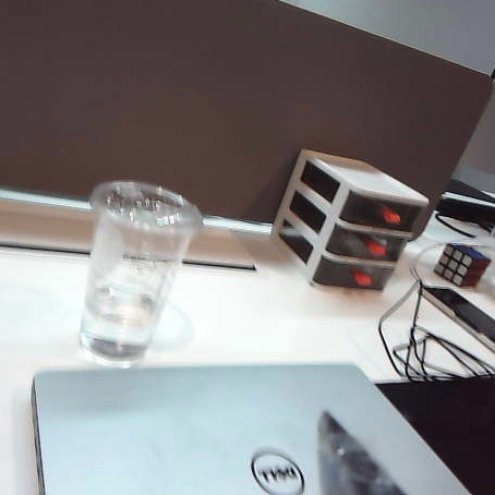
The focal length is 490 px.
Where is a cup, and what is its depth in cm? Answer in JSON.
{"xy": [134, 272], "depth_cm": 39.7}
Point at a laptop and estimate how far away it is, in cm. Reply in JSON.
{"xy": [224, 431], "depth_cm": 37.7}
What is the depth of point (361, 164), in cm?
80.4
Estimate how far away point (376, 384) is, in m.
0.524
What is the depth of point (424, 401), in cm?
52.1
